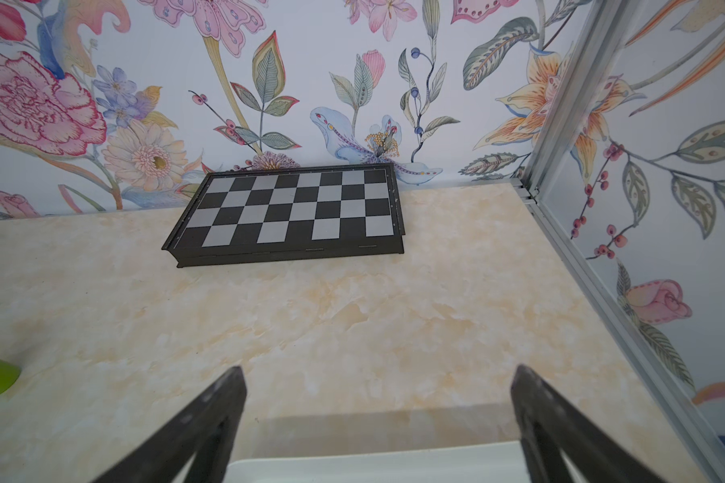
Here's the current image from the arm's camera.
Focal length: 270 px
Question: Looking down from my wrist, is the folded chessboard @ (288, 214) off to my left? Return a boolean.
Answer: True

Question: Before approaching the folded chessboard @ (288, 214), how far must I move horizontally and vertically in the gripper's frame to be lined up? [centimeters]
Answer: 13.2 centimeters to the left / 6.5 centimeters down.

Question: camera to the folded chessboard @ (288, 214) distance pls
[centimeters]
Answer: ~39.1 centimeters.

